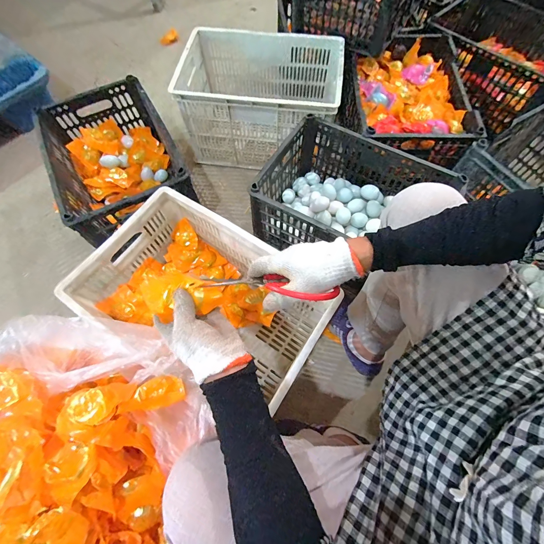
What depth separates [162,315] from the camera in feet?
1.20

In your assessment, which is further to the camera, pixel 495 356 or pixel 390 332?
pixel 390 332

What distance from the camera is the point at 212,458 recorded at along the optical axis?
1.059 feet

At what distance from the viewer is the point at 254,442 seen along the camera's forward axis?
295mm

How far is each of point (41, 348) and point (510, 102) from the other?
1367mm

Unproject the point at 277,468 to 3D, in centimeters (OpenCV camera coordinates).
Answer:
(0.5, 20.0, 28.5)

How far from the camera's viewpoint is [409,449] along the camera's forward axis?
370 mm

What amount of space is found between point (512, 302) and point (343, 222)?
1.523ft

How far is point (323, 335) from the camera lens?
742 millimetres

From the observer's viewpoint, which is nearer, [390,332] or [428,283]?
[428,283]

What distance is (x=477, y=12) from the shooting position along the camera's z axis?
40.03 inches

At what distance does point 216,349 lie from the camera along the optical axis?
0.32m

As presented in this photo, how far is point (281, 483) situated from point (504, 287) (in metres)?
0.36

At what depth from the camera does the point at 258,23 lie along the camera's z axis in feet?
4.74

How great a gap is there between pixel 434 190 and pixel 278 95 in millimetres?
852

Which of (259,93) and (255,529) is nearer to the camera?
(255,529)

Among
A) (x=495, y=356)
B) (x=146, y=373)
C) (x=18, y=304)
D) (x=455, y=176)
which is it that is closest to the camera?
(x=495, y=356)

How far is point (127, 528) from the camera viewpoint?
0.42 metres

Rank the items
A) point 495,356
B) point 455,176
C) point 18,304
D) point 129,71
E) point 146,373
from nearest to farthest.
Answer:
point 495,356 → point 146,373 → point 455,176 → point 18,304 → point 129,71

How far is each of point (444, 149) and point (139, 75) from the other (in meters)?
1.20

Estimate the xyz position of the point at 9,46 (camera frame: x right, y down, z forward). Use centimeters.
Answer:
(-95.1, -81.8, 101.3)

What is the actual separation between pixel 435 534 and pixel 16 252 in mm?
1188

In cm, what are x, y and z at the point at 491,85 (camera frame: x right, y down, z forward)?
(70.0, -59.5, 89.0)
